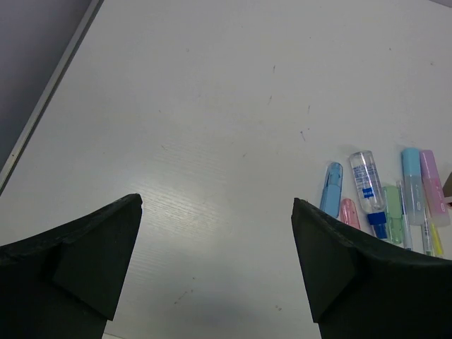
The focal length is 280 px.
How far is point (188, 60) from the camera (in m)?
0.432
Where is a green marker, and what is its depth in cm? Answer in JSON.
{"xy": [393, 211], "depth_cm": 40.0}
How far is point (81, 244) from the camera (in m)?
0.090
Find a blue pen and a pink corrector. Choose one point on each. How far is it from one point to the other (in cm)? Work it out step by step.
Blue pen: pixel (330, 204), depth ≈ 39.1 cm
Pink corrector: pixel (431, 176), depth ≈ 41.8 cm
Offset across the image ≈ 17.0 cm
Depth offset = 41.8 - 39.1 = 2.7 cm
Total distance = sqrt(offset across the image^2 + depth offset^2) = sqrt(17.0^2 + 2.7^2) = 17.2 cm
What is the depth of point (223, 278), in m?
0.362
